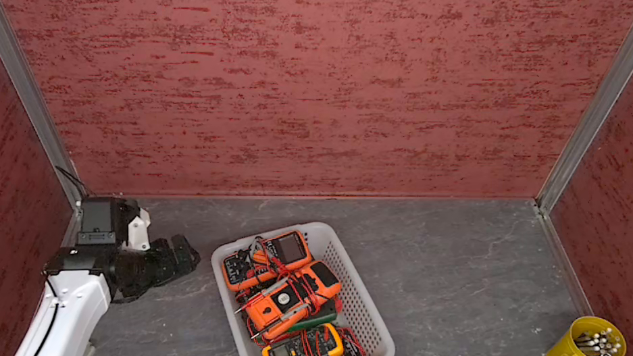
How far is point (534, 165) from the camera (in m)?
1.193
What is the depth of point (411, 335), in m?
0.999
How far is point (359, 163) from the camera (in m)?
1.185
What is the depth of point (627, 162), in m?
0.986
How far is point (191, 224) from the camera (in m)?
1.185
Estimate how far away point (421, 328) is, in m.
1.006
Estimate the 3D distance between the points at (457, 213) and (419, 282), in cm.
24.7
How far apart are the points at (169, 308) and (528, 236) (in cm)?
85.7
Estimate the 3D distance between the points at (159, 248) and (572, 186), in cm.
98.4
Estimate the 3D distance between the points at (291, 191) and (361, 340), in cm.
46.0
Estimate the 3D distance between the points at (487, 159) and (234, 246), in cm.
65.1
